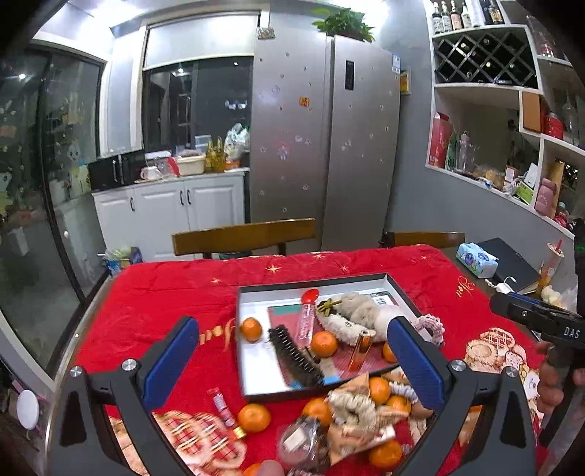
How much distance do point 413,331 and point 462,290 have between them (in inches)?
20.86

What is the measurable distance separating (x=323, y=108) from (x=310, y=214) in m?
0.630

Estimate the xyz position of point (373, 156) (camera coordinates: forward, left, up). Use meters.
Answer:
(1.207, -0.485, 0.576)

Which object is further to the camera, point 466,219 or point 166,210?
point 166,210

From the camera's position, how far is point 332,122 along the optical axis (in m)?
1.072

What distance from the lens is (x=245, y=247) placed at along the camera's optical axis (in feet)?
2.492

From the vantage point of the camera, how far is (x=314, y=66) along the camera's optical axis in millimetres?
895

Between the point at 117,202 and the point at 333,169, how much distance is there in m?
1.624

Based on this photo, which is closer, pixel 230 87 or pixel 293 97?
pixel 293 97

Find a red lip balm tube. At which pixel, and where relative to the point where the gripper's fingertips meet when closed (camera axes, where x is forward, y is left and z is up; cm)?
(221, 403), offset (9.8, 9.2, -15.9)

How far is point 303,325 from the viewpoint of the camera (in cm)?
33.8

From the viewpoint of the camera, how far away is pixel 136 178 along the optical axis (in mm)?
1393

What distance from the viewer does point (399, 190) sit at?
132.1 centimetres

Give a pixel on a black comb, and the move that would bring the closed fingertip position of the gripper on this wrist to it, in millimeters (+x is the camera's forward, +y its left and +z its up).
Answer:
(294, 359), offset (140, -2, -107)

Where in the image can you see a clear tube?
(306, 319)

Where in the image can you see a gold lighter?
(358, 350)

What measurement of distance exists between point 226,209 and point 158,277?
1.222 metres

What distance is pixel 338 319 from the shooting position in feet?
1.054

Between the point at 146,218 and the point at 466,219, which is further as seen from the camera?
the point at 146,218

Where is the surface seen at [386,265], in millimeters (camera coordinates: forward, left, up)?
(551, -243, -36)

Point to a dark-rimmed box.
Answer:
(244, 366)

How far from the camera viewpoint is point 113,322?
1.028 ft

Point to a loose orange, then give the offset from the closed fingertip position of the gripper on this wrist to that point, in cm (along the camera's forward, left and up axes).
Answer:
(253,417), offset (7.6, 4.6, -15.9)
